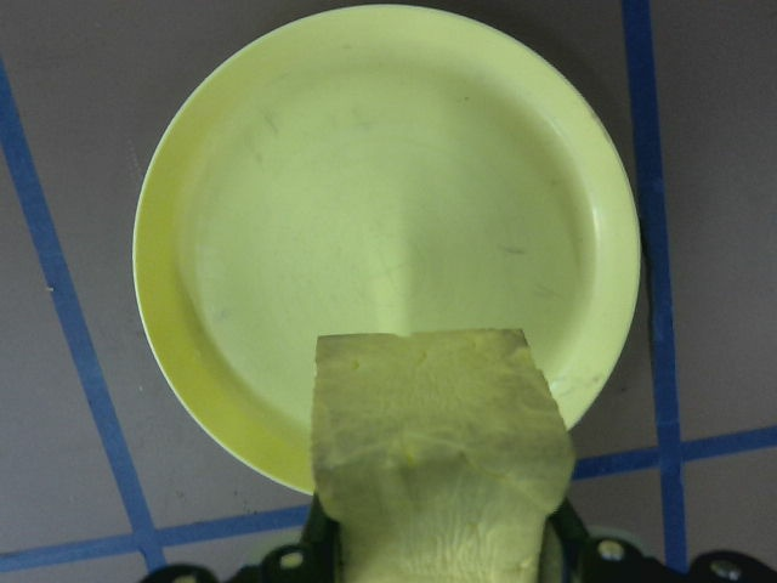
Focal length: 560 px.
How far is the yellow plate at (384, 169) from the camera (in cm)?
20.3
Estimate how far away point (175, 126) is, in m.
0.194
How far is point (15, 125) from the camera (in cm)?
21.0
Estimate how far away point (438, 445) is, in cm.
12.4
